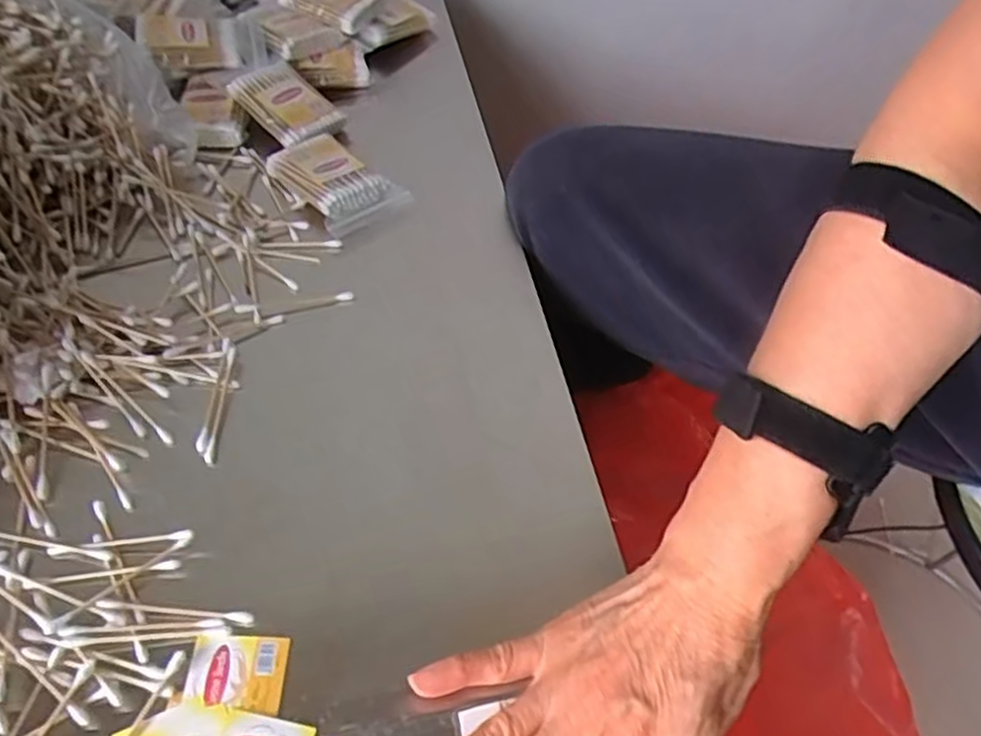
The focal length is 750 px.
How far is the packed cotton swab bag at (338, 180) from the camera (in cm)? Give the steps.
Edges: (265, 162), (412, 199)
True span ≈ 10.6 cm
Span in pixels = √((412 − 265)² + (199 − 162)²) = 152 px
Distance from the camera = focal length × true span / span in pixels = 750 × 10.6 / 152 = 52.3 cm
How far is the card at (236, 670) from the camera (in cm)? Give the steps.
Edges: (189, 663), (285, 679)
True span ≈ 4.4 cm
Span in pixels = √((285 − 189)² + (679 − 663)²) = 97 px
Distance from the camera = focal length × true span / span in pixels = 750 × 4.4 / 97 = 34.0 cm
